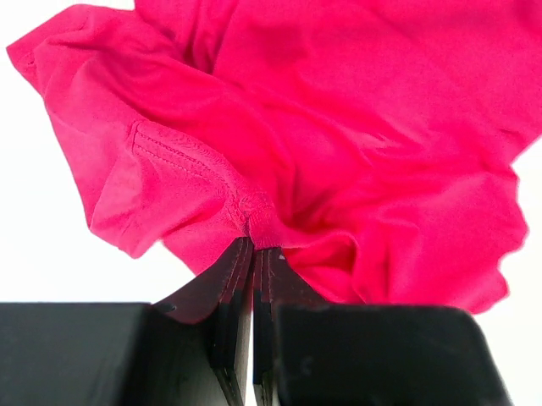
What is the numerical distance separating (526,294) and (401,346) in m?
0.398

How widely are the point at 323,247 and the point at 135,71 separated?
181 millimetres

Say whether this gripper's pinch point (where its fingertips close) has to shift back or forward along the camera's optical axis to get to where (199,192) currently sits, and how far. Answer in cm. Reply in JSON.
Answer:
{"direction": "forward", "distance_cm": 3.2}

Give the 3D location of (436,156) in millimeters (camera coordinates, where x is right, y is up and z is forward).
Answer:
(134, 41, 261)

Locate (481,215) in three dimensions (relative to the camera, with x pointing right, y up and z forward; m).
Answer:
(0.168, -0.006, 0.258)

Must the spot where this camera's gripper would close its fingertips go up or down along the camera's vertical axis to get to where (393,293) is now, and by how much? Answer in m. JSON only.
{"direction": "down", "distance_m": 0.051}

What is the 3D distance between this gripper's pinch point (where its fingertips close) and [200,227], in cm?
5.3

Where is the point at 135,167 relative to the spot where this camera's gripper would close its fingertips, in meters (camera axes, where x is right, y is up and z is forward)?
(-0.071, 0.040, 0.042)

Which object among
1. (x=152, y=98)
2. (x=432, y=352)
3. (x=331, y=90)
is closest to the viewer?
(x=432, y=352)

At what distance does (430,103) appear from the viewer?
0.254 meters

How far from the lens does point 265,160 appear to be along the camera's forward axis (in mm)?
240

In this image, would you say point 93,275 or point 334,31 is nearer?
point 334,31

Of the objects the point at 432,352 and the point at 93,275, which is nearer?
the point at 432,352

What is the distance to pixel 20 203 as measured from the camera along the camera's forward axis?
0.874ft

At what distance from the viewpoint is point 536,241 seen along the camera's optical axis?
314mm

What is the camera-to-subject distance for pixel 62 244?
0.915 ft

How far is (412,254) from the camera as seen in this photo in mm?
262

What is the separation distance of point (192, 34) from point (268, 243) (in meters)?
0.169

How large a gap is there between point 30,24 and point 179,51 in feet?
0.359

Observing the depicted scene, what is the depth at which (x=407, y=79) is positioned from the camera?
0.815ft

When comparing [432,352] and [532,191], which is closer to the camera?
[432,352]

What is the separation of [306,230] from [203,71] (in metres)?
0.139

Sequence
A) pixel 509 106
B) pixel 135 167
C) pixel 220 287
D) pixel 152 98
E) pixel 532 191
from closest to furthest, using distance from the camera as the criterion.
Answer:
pixel 220 287
pixel 135 167
pixel 152 98
pixel 509 106
pixel 532 191

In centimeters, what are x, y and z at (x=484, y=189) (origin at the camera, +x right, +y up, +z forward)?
(17.1, 1.5, 25.8)

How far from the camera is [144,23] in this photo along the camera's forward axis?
0.217 m

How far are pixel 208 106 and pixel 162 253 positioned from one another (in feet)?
0.442

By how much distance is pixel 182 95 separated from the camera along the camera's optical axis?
22.5 cm
